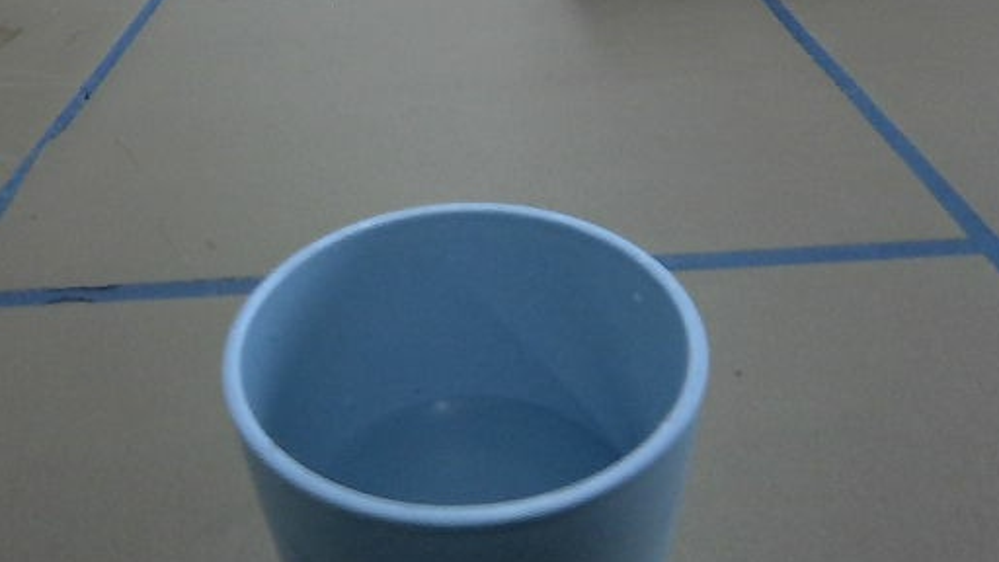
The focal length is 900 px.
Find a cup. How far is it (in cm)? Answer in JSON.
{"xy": [463, 385], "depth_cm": 20.1}
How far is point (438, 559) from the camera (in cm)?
12.1
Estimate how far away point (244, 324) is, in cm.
15.7
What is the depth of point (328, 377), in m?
0.186
